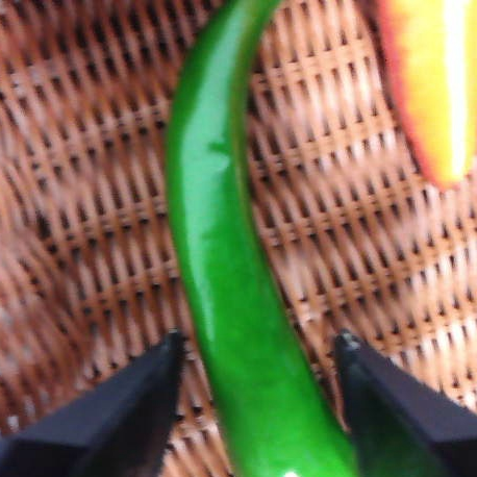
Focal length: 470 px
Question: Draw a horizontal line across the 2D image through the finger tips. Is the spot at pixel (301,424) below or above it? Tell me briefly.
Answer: In the 2D image, the spot at pixel (301,424) is below the finger tips.

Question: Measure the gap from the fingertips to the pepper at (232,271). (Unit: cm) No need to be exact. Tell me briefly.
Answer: Around 3 cm, I'd say.

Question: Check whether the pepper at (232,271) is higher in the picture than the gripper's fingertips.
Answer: Yes.

